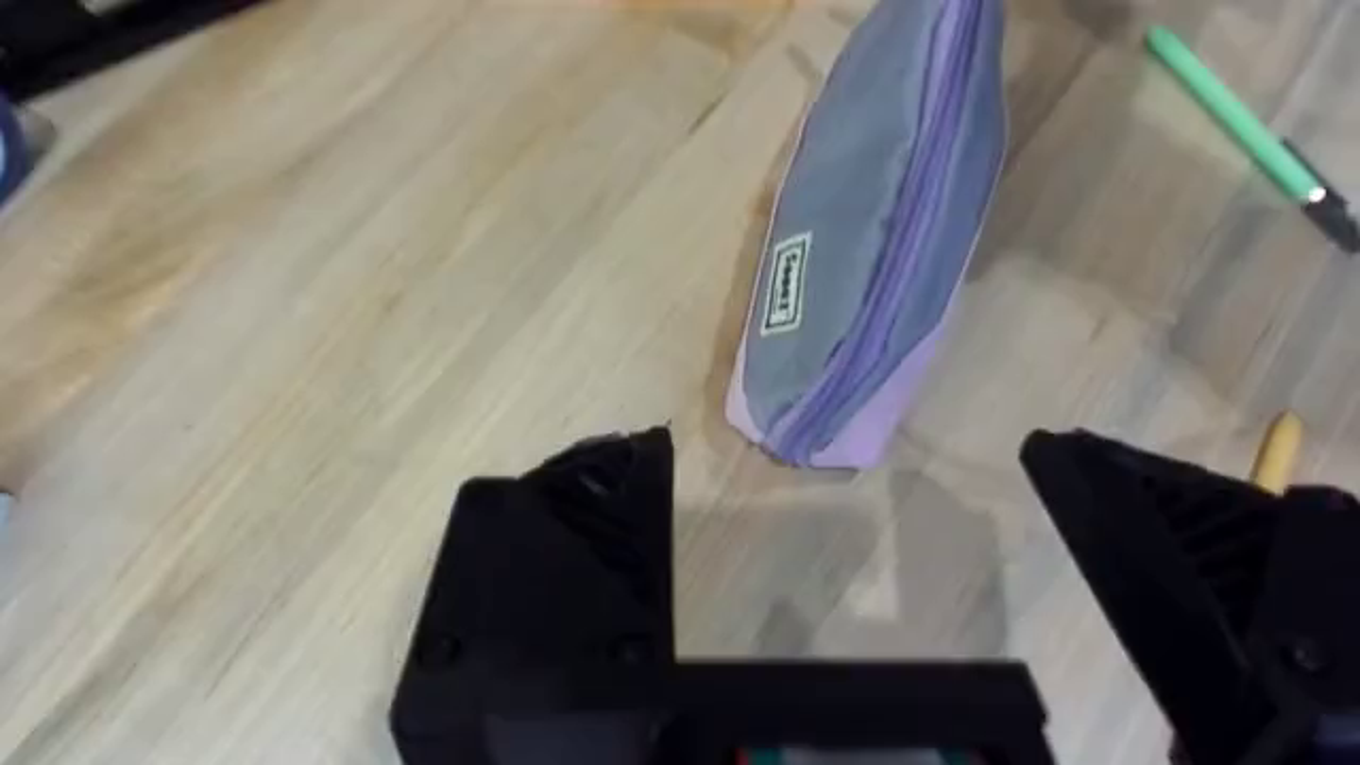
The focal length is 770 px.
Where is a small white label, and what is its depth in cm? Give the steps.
Position in the image: (795, 247)
Opposite edges: (780, 333), (795, 236)
Size in the image = √((795 − 780)² + (333 − 236)²) = 98 px
Actual size ≈ 3.9 cm
Depth = focal length × actual size ÷ size in the image = 770 × 3.9 ÷ 98 = 30.6 cm
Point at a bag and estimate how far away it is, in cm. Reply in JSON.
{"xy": [895, 168], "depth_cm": 27.5}
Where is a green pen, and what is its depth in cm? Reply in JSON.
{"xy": [1271, 151], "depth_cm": 37.2}
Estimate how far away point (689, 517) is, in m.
0.33
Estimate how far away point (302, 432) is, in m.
0.34
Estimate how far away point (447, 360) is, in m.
0.35
